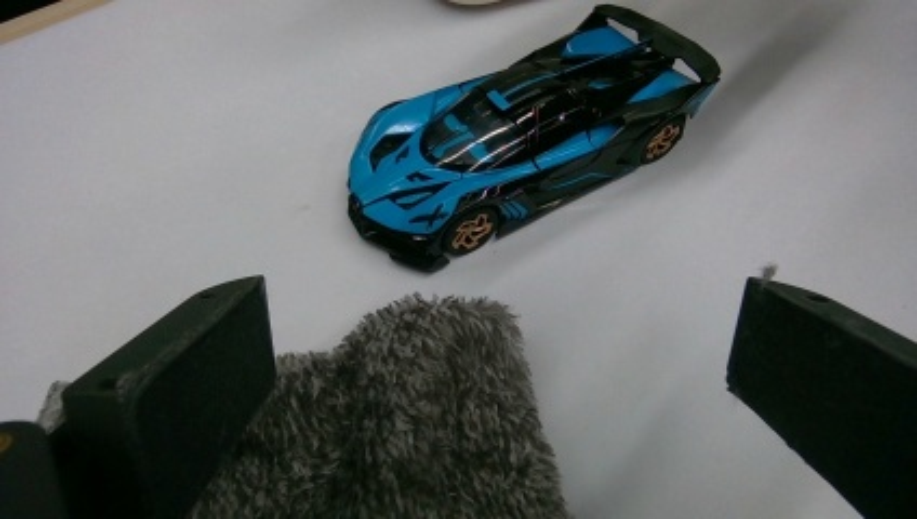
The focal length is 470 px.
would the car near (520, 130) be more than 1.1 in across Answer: Yep.
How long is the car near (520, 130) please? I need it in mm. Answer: 157 mm.
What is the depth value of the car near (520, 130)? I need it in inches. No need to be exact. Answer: 7 in.
